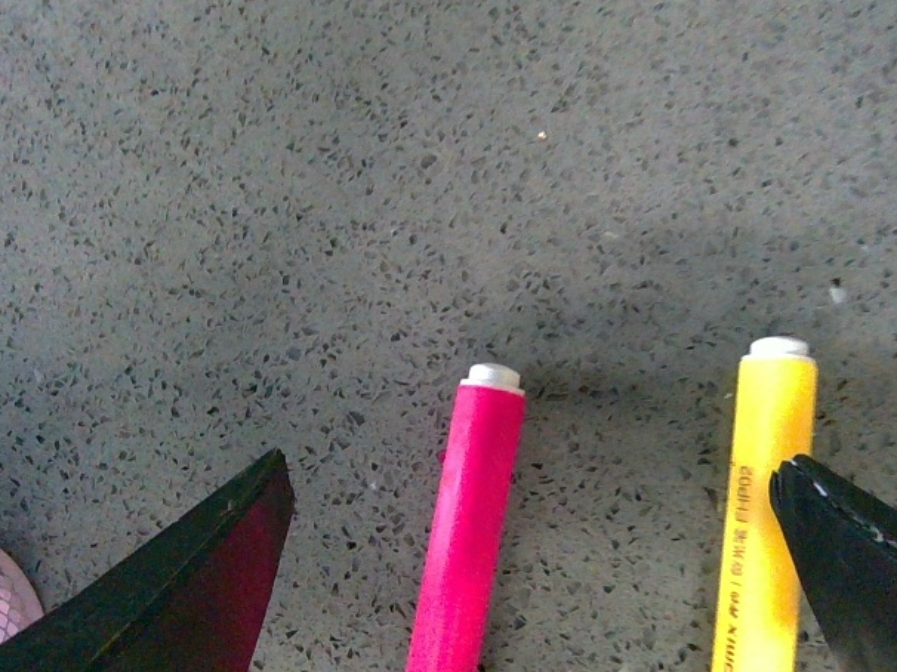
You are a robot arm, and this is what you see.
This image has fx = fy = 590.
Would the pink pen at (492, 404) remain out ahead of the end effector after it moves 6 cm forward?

nope

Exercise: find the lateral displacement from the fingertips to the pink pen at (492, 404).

0.4 cm to the left

